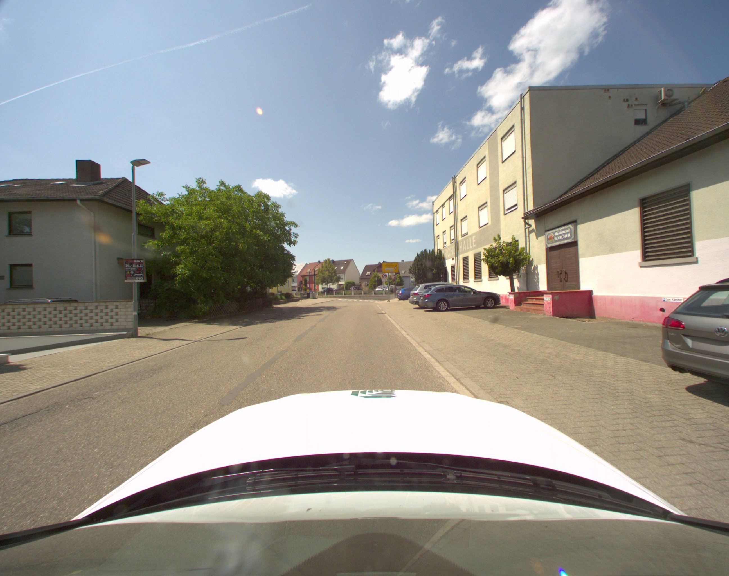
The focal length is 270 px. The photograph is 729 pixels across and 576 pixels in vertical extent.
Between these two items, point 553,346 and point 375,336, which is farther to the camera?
point 375,336

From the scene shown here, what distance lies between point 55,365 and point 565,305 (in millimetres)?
15861

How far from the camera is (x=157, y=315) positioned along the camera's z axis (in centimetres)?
1540

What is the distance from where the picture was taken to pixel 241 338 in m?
9.43

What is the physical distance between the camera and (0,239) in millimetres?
14325

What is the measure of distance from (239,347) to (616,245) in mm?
13049

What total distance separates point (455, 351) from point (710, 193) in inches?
313

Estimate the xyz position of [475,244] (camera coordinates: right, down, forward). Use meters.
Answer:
(8.34, -3.24, 21.50)

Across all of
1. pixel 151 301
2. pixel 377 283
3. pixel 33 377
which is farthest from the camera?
pixel 377 283

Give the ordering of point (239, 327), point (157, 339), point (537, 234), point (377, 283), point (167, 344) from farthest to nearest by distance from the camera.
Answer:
point (377, 283), point (537, 234), point (239, 327), point (157, 339), point (167, 344)

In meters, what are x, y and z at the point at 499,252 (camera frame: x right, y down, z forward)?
(6.89, -1.80, 14.47)

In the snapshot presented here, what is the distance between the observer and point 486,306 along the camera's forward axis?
1552cm

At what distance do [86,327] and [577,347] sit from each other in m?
15.8

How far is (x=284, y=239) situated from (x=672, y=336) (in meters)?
24.9

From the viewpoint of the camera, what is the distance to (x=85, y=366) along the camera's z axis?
6.37 m

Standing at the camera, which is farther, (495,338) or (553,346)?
(495,338)

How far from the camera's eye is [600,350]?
574 centimetres

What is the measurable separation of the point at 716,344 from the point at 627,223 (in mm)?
8291

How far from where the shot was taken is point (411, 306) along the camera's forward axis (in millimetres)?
20699

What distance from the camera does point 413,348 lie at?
22.3 ft

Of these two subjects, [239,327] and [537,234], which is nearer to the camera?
[239,327]

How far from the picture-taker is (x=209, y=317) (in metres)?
15.5

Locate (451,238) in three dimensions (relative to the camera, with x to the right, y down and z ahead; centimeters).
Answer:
(820, -477, 2721)
